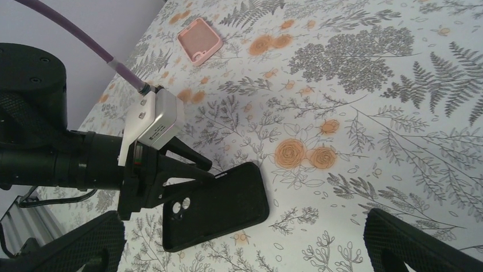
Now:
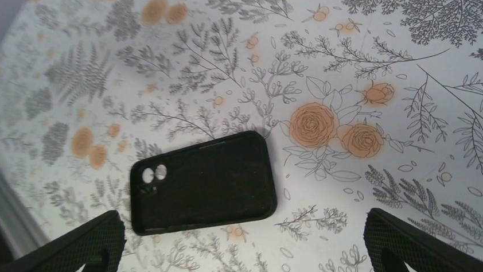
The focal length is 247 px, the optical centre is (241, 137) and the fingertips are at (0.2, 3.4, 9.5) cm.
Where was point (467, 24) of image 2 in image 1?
[375, 79]
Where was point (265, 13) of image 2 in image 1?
[255, 89]
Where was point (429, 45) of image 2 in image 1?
[356, 94]
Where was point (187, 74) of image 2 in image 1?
[205, 134]
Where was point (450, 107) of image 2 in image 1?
[373, 127]
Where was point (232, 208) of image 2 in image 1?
[237, 219]
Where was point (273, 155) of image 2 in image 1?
[265, 178]
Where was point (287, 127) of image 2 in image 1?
[273, 157]
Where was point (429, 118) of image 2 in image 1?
[362, 136]
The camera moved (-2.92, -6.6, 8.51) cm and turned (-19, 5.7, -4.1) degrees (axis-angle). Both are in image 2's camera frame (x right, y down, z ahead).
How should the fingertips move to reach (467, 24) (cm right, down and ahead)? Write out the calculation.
In image 1: (375, 79)
Lens distortion: small
Without the rotation = (375, 79) rotated by (19, -5.7, 4.1) degrees = (367, -2)
Shift in x = 367 - 467 = -100 px
Pixels from centre = 367 - 241 = 126 px
Depth = (focal length * move right - pixels from centre * move ahead) / shift = (247 * (-2.92) - 126 * 8.51) / (-100) = (-721.24 - 1072.26) / (-100) = -1793.5 / (-100) = 17.9 cm
Right of the camera ≈ 16.6 cm
Down from the camera ≈ -8.2 cm
From the fingertips = (right, down, depth) - fingertips = (16.6, -8.2, 17.9) - (0.2, 3.4, 9.5) = (16.4, -11.6, 8.4) cm
Between the fingers? no
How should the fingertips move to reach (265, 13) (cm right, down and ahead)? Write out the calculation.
In image 1: (255, 89)
Lens distortion: small
Without the rotation = (255, 89) rotated by (19, -5.7, 4.1) degrees = (237, -5)
Shift in x = 237 - 265 = -28 px
Pixels from centre = 237 - 241 = -4 px
Depth = (focal length * move right - pixels from centre * move ahead) / shift = (247 * (-2.92) - (-4) * 8.51) / (-28) = (-721.24 - (-34.04)) / (-28) = -687.2 / (-28) = 24.5 cm
Right of the camera = (x - centre x) * depth / focal length = (265 - 241) * 24.5 / 247 = 2.4 cm
Down from the camera = (y - centre y) * depth / focal length = (13 - 137) * 24.5 / 247 = -12.3 cm
From the fingertips = (right, down, depth) - fingertips = (2.4, -12.3, 24.5) - (0.2, 3.4, 9.5) = (2.2, -15.7, 15.0) cm
Between the fingers? no
